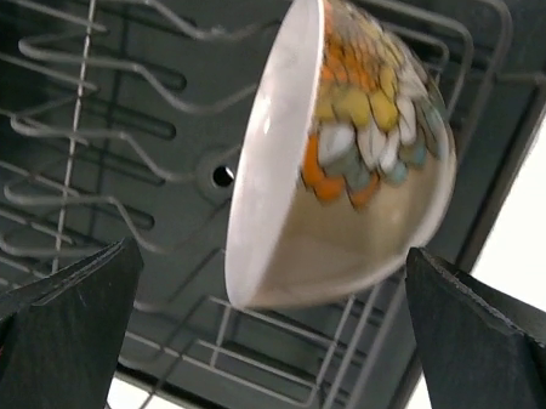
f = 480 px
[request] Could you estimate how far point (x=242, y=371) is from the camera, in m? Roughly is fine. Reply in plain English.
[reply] From the viewpoint of this photo, point (x=242, y=371) is 0.30 metres away.
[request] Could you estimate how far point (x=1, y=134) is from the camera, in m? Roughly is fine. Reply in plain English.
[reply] From the viewpoint of this photo, point (x=1, y=134) is 0.30 metres away.
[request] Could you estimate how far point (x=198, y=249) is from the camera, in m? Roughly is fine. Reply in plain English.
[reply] From the viewpoint of this photo, point (x=198, y=249) is 0.30 metres away.
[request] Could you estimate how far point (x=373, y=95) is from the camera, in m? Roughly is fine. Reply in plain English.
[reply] From the viewpoint of this photo, point (x=373, y=95) is 0.14 metres away.
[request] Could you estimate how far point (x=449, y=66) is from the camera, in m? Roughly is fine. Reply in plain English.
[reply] From the viewpoint of this photo, point (x=449, y=66) is 0.22 metres away.
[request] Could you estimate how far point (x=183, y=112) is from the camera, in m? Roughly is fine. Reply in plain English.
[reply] From the viewpoint of this photo, point (x=183, y=112) is 0.28 metres away.
